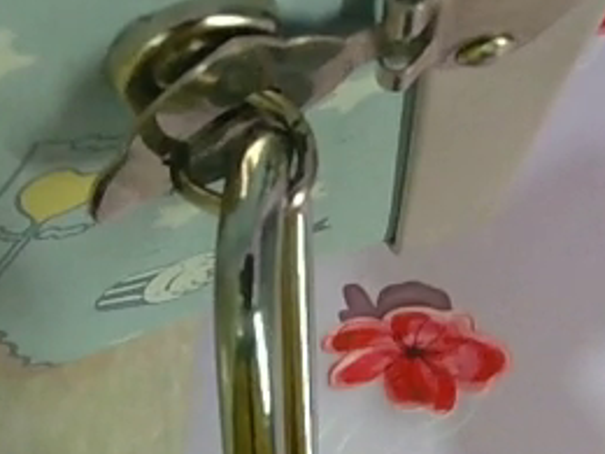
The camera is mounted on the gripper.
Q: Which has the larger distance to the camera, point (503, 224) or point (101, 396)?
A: Point (503, 224).
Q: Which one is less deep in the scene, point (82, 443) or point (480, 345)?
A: That would be point (82, 443).
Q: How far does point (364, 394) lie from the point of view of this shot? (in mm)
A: Looks like 591 millimetres.
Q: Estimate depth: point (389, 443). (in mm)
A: Its depth is about 580 millimetres.
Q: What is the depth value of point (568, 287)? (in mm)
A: 611 millimetres or so.
